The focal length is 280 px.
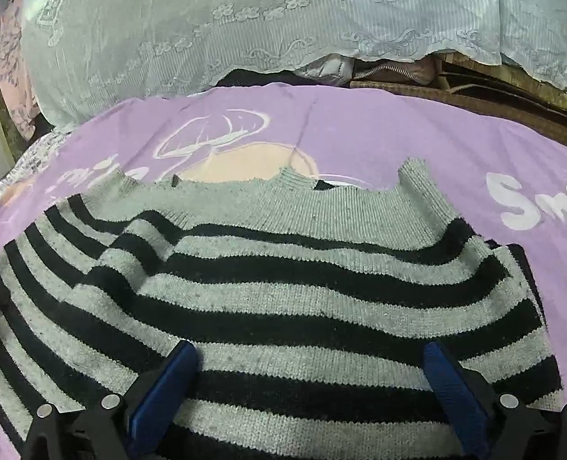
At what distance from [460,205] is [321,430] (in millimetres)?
192

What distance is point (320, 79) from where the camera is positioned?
520mm

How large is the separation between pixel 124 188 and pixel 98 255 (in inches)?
3.61

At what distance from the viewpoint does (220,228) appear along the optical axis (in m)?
0.157

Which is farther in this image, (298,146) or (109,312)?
(298,146)

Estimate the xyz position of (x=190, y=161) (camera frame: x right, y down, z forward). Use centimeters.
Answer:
(-10.8, -8.1, 30.5)

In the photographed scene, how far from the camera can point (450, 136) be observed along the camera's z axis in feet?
0.802

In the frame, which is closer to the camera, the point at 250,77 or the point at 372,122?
the point at 372,122

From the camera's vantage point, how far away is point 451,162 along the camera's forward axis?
22.1cm

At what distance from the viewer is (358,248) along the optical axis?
0.138 meters

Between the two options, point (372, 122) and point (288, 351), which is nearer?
point (288, 351)

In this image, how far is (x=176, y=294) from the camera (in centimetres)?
12.2

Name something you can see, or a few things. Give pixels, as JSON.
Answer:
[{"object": "pale lace-trimmed cloth", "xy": [264, 28]}]

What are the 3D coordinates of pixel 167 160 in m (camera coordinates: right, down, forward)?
(-0.148, -0.092, 0.325)

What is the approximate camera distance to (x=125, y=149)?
0.362 meters

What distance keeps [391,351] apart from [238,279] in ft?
0.233

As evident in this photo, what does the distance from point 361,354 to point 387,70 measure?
0.551 metres

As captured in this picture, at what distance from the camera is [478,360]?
0.081 m
